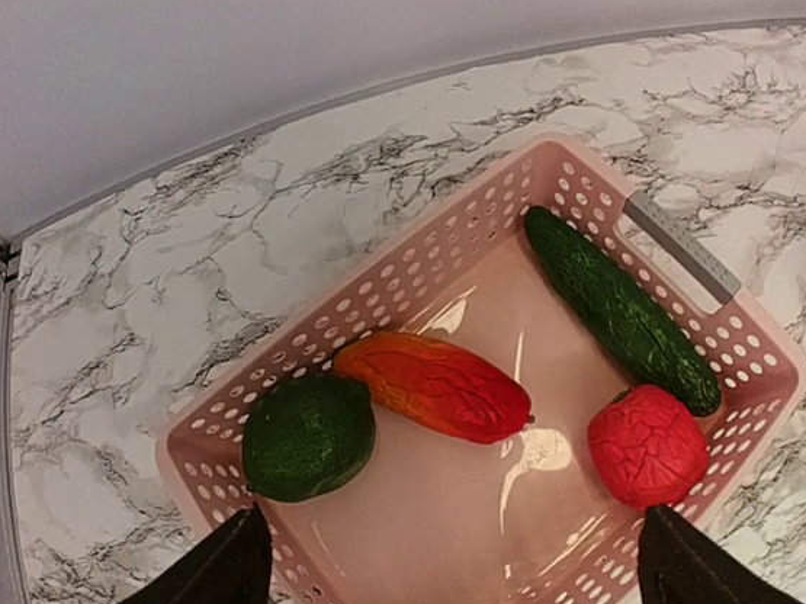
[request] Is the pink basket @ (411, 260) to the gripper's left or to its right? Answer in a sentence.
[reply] The answer is left.
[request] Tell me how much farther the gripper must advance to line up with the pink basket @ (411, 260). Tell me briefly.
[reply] Roughly 19.0 centimeters ahead of the tips.
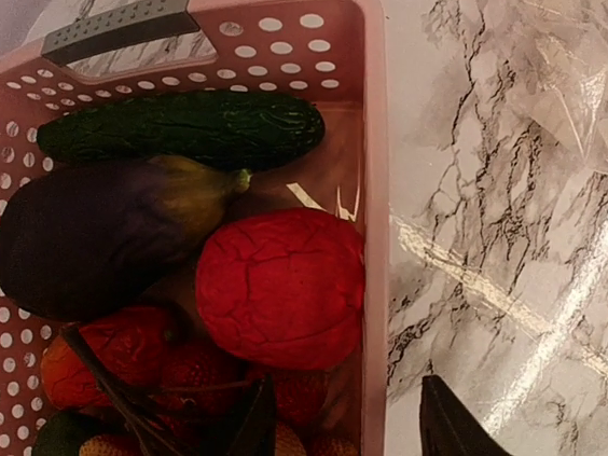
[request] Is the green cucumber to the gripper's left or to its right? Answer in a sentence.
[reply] The answer is left.
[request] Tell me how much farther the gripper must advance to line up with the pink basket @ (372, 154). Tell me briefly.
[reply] Roughly 2.6 centimeters ahead of the tips.
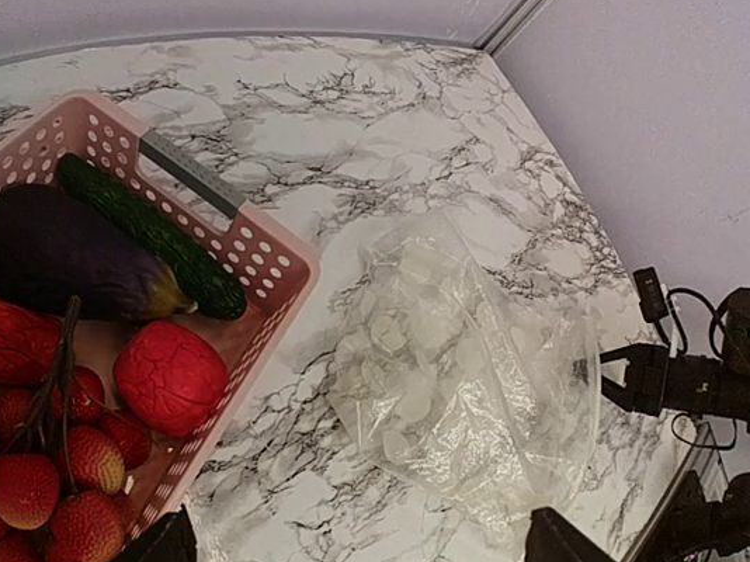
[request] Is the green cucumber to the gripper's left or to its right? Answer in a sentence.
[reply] The answer is left.
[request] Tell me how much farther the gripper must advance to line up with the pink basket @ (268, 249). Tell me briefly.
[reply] Roughly 21.3 centimeters ahead of the tips.
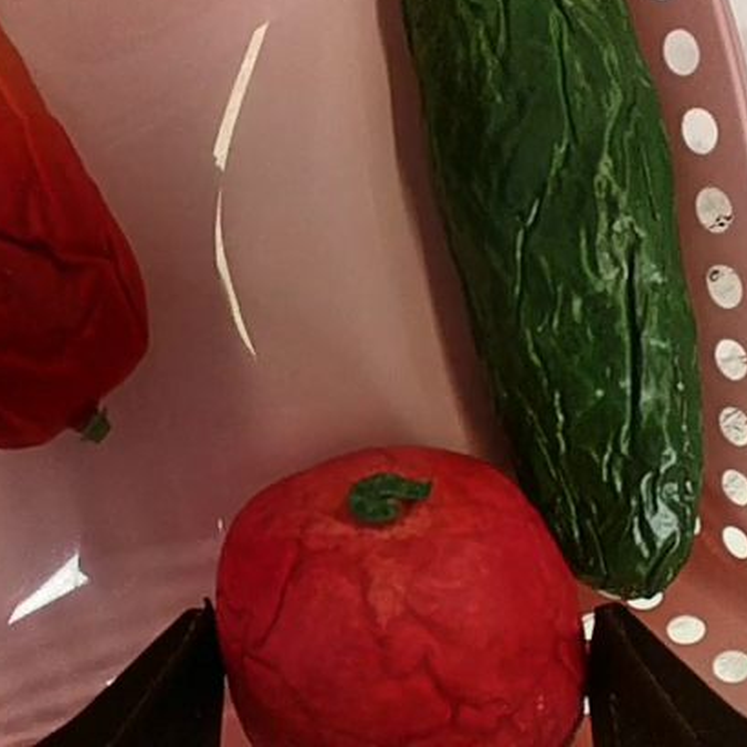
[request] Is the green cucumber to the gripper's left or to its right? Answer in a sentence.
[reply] The answer is right.
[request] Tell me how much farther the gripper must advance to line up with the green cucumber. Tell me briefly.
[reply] Roughly 2.8 centimeters ahead of the tips.
